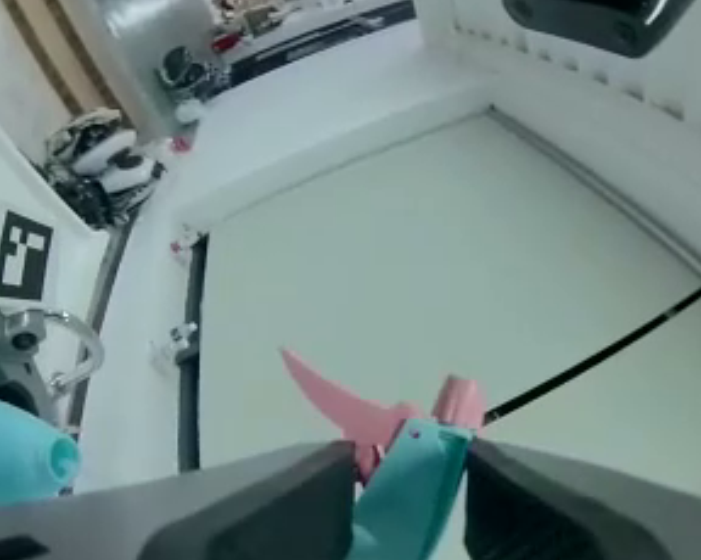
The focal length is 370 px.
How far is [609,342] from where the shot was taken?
3.446ft

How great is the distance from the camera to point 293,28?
657.3 centimetres

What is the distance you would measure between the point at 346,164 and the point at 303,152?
0.299 m

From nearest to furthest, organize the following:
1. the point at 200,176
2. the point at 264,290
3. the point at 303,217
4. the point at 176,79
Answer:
the point at 264,290 < the point at 303,217 < the point at 200,176 < the point at 176,79

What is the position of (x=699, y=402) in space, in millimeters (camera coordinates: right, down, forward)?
(1053, 399, 802)

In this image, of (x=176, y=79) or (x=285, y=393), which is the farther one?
(x=176, y=79)

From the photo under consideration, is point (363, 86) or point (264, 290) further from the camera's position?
point (363, 86)

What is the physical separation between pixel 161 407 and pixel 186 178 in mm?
1820

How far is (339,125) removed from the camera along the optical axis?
236.9 centimetres

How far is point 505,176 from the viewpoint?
177.7 cm

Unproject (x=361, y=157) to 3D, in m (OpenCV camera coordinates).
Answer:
(0.062, -0.821, 2.378)

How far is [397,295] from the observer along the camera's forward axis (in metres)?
1.521

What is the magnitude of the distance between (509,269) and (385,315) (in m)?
0.543

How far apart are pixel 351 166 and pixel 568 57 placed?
59.35 inches

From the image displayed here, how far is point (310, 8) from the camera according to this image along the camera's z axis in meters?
6.765

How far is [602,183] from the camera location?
1470 millimetres

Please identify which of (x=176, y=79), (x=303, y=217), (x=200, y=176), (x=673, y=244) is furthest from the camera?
(x=176, y=79)

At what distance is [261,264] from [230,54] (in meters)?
6.829

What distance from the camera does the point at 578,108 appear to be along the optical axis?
1506 mm

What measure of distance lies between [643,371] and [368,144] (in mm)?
2020

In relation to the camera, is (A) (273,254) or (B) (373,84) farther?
(B) (373,84)

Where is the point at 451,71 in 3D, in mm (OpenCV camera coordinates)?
(724, -1567, 2441)

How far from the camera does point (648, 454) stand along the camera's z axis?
0.795m
